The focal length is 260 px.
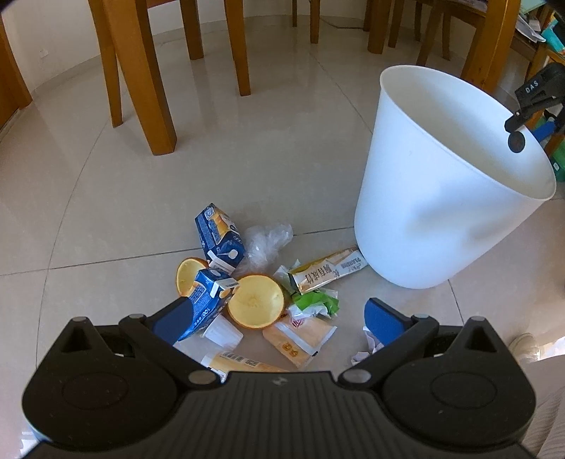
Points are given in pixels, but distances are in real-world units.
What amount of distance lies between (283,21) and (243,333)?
1.705 meters

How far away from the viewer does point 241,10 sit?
47.4cm

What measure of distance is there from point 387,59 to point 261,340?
4.074 feet

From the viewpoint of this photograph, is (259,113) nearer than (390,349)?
No

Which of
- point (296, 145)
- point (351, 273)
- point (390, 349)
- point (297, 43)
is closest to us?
point (390, 349)

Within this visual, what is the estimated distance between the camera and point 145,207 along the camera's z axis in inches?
18.58

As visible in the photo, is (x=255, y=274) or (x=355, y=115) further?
(x=355, y=115)

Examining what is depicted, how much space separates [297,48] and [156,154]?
85.1cm

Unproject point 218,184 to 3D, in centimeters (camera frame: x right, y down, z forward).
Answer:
(-11.9, -9.5, 50.1)

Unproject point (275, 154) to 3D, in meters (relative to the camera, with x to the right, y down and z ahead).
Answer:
(-0.008, -0.168, 0.547)

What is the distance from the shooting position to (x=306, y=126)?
60.8cm

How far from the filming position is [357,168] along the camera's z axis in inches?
20.75

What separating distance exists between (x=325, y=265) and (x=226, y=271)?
138mm

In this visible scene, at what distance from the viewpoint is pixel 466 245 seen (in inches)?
8.81

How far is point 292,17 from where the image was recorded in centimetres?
117.9

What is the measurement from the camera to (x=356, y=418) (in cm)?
4.3

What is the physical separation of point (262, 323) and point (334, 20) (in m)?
1.829

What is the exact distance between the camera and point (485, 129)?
0.912ft

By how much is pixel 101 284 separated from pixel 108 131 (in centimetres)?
52.5

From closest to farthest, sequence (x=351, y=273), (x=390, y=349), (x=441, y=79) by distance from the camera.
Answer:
(x=390, y=349)
(x=441, y=79)
(x=351, y=273)

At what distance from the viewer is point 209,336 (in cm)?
31.8

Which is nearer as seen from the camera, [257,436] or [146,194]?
[257,436]

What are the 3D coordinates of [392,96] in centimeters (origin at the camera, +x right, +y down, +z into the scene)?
(13.9, -16.7, 27.2)
